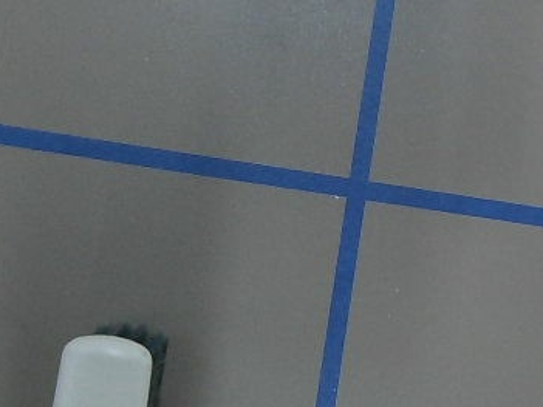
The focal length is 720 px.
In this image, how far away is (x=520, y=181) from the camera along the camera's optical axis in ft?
1.202

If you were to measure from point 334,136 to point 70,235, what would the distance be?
0.465 feet

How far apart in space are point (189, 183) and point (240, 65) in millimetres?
66

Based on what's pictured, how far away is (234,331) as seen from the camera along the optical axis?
0.361 metres

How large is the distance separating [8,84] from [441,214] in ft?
0.751

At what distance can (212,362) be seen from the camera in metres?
0.360

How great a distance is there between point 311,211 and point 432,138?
0.243 ft

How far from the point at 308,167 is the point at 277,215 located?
0.029 meters

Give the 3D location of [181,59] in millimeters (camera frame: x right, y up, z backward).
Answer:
(-45, 73, -376)

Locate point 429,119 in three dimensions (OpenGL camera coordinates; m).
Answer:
(0.082, 0.044, -0.370)

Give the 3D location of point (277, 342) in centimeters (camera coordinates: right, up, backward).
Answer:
(0.3, -7.0, -36.0)

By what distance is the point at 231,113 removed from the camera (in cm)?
37.3

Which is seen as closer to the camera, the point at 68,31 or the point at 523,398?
the point at 523,398

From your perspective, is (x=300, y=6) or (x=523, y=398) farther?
(x=300, y=6)

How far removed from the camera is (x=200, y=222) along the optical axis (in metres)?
0.367

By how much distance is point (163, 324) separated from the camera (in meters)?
0.362

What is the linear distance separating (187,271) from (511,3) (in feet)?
0.724

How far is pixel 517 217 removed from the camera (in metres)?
0.365

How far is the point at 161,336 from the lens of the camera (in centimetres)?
36.1

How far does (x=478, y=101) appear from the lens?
0.371 meters
